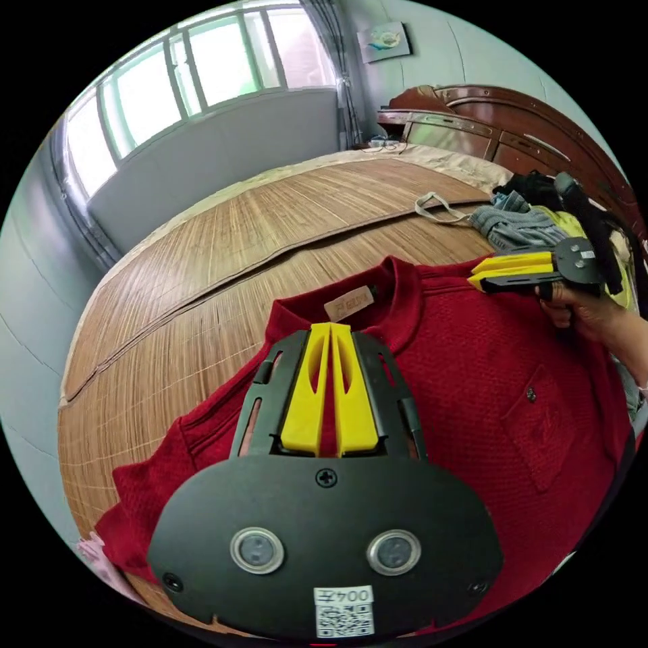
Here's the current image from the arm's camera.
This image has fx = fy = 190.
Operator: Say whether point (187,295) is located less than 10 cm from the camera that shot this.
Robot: No
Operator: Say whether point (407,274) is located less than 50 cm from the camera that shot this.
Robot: Yes
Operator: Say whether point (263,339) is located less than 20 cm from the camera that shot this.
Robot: No
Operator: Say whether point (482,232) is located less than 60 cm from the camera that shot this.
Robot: Yes
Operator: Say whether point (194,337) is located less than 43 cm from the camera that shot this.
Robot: Yes
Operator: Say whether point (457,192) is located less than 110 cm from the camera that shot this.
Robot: Yes
